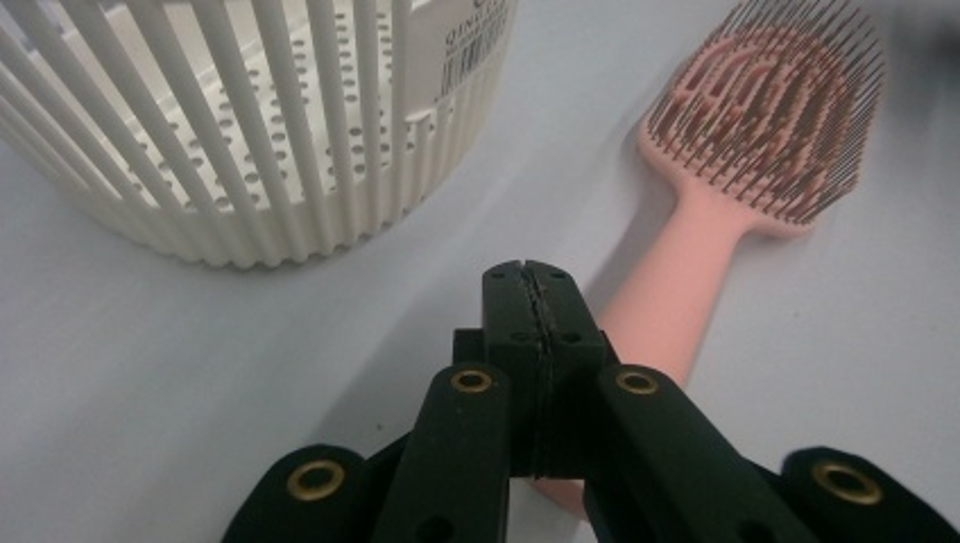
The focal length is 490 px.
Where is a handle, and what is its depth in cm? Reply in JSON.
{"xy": [655, 317], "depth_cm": 11.3}
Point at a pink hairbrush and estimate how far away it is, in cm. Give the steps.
Position in the image: (755, 125)
Endpoints: (652, 109), (798, 234)
Apparent size = √((798 − 652)² + (234 − 109)²) = 192 px
Physical size ≈ 7.0 cm
Depth = focal length × physical size / apparent size = 490 × 7.0 / 192 = 17.9 cm
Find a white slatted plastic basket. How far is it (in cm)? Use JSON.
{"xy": [204, 111], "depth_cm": 8.9}
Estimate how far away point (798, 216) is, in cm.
16.3
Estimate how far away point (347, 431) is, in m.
0.124
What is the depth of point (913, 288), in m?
0.175
